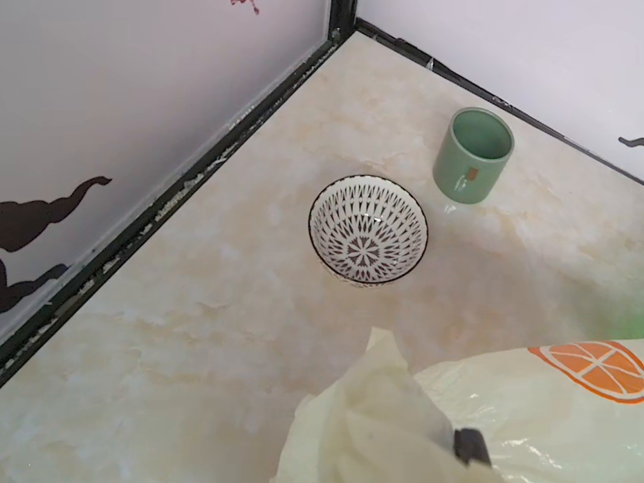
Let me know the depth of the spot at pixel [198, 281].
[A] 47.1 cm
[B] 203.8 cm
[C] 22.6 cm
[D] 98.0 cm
A
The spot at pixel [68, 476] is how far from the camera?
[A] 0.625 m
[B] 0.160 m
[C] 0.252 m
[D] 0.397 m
D
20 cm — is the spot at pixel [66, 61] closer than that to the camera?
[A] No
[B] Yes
A
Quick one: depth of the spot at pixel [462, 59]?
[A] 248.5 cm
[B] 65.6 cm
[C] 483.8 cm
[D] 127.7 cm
B
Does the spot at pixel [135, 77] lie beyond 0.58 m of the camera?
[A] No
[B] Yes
A
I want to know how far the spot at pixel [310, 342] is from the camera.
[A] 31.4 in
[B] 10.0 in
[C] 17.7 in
C
